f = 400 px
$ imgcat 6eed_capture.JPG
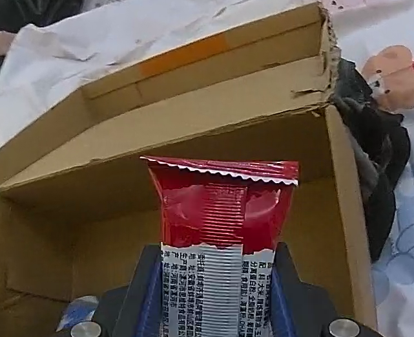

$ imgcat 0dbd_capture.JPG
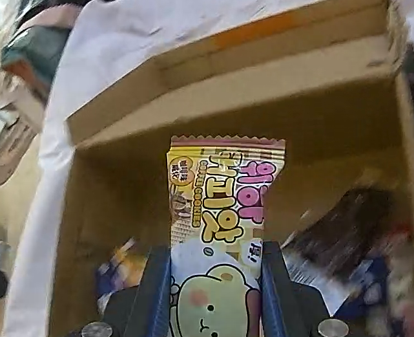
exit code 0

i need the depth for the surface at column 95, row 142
13.3 inches.
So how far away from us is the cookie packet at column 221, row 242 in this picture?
4.5 inches.
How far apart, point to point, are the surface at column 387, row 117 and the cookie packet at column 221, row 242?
7.6 inches.
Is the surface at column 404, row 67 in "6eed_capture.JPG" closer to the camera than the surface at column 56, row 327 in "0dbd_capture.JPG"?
No.
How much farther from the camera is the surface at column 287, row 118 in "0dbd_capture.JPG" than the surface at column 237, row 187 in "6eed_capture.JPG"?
6.2 inches.
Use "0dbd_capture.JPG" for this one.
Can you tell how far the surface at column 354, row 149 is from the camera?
12.0 inches.
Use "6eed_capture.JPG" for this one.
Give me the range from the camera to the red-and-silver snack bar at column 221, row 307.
4.4 inches.
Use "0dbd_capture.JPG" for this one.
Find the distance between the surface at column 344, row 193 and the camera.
12.0 inches.
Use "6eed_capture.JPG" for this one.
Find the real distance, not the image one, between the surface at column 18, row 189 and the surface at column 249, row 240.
10.0 inches.
